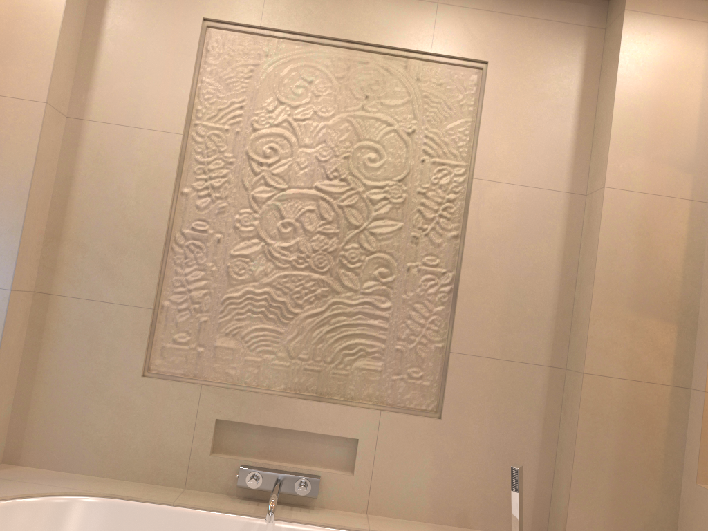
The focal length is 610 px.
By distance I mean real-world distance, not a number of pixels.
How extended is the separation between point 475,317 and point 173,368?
110 cm

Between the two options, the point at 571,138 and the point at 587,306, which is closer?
the point at 587,306

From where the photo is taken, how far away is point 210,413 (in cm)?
215

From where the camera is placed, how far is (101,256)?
7.17 ft

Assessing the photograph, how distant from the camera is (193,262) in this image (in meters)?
2.22

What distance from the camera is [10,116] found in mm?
2063

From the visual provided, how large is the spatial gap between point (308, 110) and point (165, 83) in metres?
0.53

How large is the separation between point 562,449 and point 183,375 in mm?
1359

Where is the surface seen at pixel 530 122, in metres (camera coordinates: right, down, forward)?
(0.65, -0.53, 2.27)

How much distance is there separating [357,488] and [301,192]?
107 cm

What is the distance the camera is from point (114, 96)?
2231 mm

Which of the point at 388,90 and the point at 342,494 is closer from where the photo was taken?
the point at 342,494

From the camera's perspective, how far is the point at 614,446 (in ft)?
6.69

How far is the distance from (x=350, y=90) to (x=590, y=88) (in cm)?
90

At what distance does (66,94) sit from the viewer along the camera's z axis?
220cm

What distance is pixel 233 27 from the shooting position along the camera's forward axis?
2.28 m

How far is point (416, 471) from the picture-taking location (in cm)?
216

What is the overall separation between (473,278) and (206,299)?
97 cm

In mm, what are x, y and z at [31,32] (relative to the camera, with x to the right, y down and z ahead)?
(-1098, -794, 2087)

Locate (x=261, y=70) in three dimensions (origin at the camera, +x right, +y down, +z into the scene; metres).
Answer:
(-0.35, -0.73, 2.28)
